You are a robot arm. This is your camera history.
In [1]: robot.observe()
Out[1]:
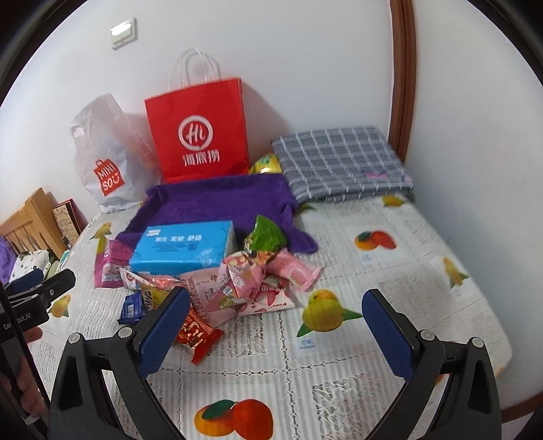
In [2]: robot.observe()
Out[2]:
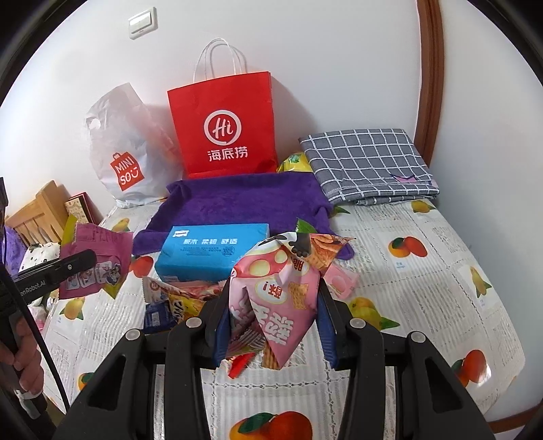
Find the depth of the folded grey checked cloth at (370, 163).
about 0.469m
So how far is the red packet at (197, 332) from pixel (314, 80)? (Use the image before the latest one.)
about 0.616m
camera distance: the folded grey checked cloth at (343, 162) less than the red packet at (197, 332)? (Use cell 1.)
nope
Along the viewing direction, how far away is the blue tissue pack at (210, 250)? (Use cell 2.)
about 0.259m
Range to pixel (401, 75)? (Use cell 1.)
about 0.402m
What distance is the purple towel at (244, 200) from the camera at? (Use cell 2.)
about 0.450m
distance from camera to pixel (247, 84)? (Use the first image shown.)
about 0.452m
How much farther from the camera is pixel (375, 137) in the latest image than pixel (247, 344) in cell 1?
0.276m
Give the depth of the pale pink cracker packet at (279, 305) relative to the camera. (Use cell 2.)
about 0.088m
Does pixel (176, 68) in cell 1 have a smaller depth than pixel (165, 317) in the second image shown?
nope
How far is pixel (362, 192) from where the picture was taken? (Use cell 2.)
about 0.392m
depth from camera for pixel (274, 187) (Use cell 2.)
about 0.475m
